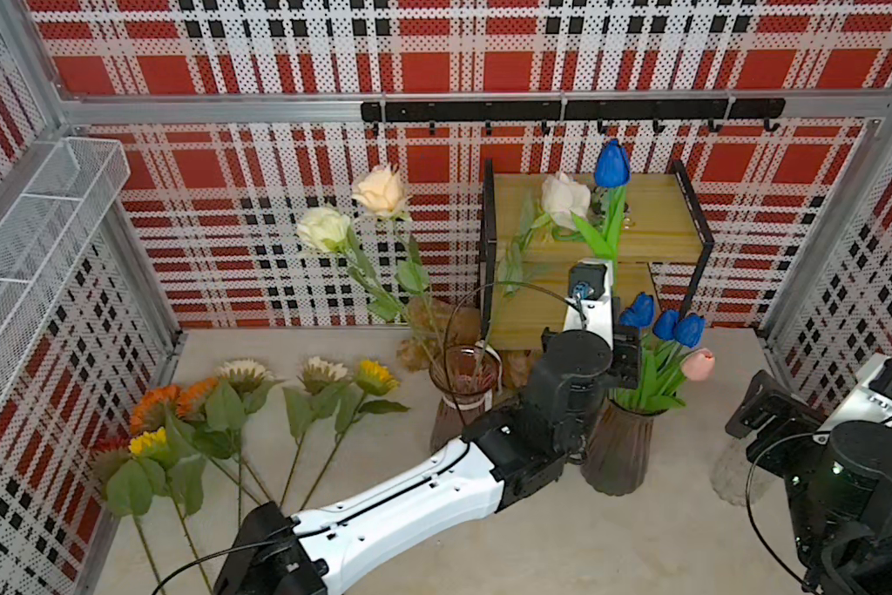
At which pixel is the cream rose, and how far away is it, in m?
(383, 190), 0.780 m
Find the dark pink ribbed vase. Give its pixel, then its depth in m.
(620, 469), 0.961 m
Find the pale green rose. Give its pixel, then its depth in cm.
(324, 227), 80.1 cm
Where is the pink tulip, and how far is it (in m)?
(698, 366), 0.769 m
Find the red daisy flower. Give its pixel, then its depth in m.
(105, 454), 1.008 m
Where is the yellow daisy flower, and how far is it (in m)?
(372, 377), 1.102 m
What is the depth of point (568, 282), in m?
0.61
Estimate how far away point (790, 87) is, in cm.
91.6
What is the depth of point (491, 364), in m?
0.92
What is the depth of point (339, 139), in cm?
98.1
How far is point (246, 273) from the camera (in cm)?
119.1
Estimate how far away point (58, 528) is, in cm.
93.5
